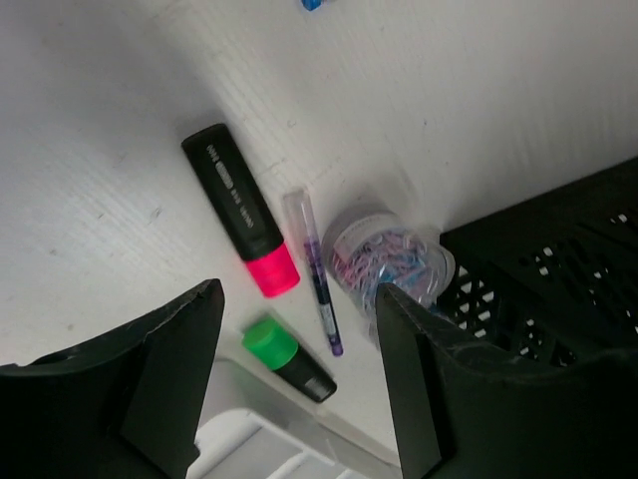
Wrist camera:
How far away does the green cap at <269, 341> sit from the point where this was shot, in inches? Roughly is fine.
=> 10 in
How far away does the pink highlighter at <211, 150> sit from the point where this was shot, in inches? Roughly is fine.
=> 7 in
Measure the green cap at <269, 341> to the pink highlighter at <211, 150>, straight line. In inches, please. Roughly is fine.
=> 5 in
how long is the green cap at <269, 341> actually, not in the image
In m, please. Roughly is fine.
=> 0.04 m
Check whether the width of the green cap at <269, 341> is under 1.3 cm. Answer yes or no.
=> No
